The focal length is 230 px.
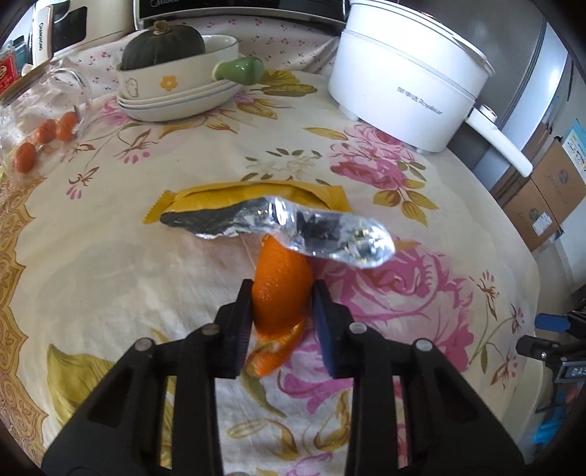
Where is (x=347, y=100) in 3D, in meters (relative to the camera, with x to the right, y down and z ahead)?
(0.084, -0.170, 0.249)

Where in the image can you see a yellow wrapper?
(256, 192)

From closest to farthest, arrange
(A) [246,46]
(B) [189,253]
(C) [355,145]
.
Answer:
(B) [189,253] < (C) [355,145] < (A) [246,46]

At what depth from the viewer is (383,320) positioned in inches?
4.83

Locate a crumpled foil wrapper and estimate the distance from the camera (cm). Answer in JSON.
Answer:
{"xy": [330, 234], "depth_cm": 9.1}

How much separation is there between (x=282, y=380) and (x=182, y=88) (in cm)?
24.4

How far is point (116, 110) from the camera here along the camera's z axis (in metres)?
0.21

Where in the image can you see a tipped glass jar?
[48, 121]

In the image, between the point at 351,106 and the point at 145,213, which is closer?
the point at 145,213

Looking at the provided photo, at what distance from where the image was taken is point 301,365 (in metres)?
0.11

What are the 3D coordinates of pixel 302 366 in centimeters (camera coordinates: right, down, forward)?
(1.1, 7.4, 10.6)

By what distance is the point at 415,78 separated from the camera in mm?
172

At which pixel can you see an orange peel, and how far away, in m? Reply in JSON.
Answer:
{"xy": [282, 271], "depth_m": 0.105}

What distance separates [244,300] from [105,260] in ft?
0.33

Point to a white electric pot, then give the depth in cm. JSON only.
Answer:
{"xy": [403, 84], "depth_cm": 18.5}

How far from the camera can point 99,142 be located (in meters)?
0.17

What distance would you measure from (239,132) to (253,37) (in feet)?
0.76

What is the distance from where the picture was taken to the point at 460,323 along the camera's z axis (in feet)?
0.41

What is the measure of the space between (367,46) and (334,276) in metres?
0.25

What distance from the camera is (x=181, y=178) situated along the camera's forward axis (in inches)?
6.41

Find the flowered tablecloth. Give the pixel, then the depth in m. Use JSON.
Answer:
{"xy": [110, 256], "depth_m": 0.117}

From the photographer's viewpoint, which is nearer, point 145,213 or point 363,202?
point 145,213

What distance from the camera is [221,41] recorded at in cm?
20.0
